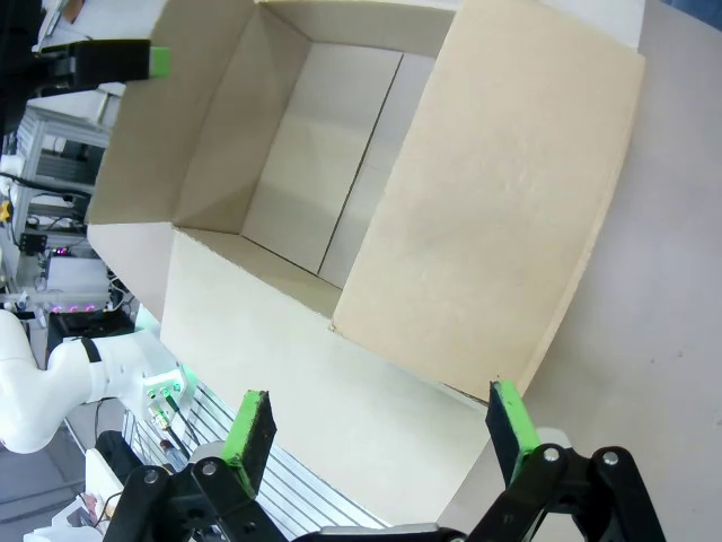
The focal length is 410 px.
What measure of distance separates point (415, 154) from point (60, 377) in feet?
2.01

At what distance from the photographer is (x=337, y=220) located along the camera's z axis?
1.319 ft

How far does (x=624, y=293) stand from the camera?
0.28 meters

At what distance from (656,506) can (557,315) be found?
0.24 meters

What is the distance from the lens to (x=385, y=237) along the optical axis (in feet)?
0.75

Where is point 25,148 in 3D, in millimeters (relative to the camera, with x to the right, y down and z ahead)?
(-1697, -652, 1451)

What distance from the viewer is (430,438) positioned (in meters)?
0.26

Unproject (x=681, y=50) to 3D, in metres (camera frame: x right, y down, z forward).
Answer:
(0.282, -0.205, 0.244)

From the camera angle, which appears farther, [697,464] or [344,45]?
[344,45]

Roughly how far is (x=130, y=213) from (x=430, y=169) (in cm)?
25.8

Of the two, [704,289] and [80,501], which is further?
[80,501]

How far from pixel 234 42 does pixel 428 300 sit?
29.0 cm

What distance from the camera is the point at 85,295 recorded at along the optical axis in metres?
2.00

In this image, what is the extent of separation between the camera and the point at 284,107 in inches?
16.89

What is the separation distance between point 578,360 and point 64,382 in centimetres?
67.8

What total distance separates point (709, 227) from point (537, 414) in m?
0.22

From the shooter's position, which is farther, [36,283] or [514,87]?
[36,283]

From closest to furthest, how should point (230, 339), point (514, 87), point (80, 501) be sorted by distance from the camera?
point (514, 87) → point (230, 339) → point (80, 501)

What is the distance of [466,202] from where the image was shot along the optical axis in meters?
0.22

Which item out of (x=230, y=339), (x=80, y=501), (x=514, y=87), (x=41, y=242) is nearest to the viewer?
(x=514, y=87)

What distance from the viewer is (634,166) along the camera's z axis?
0.908ft

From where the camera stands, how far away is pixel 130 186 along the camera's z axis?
0.30 meters

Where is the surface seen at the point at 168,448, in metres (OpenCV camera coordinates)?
(-0.415, 0.355, 0.741)
